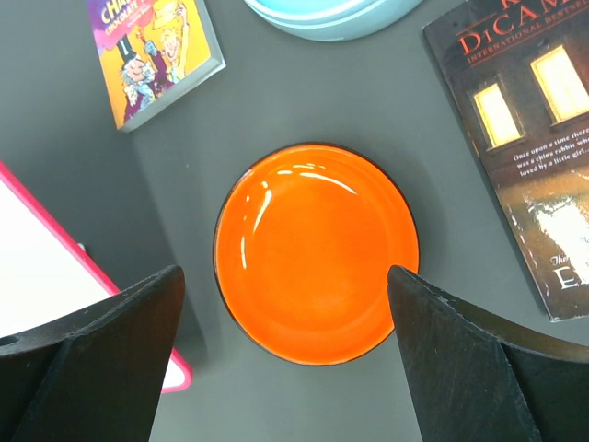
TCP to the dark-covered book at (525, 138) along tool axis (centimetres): 9.0
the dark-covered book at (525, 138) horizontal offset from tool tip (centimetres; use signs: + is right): 13.7
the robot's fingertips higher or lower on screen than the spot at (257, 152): lower
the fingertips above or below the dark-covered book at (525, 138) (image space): below
